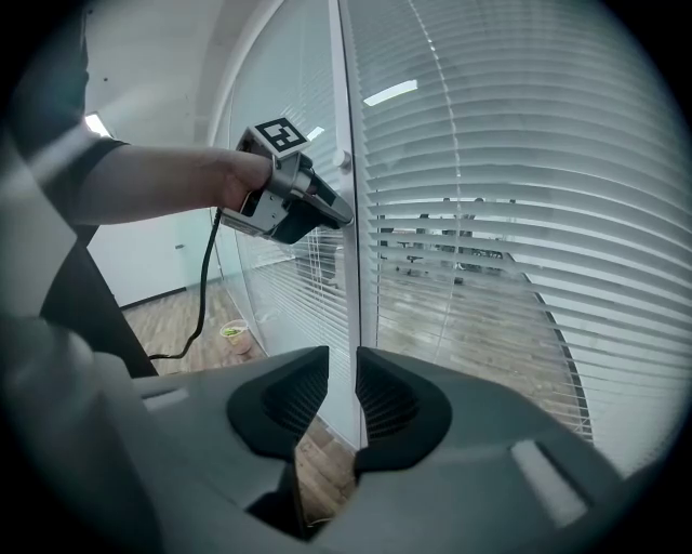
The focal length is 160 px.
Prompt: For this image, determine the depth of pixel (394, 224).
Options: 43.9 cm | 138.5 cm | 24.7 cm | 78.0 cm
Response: 24.7 cm

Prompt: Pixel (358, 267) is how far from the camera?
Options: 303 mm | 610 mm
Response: 303 mm

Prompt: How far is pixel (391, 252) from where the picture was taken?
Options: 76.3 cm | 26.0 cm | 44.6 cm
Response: 26.0 cm

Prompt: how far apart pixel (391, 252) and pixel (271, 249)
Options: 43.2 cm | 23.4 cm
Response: 43.2 cm

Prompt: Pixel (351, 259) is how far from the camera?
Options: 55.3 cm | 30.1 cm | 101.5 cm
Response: 30.1 cm

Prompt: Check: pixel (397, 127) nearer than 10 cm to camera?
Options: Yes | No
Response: No

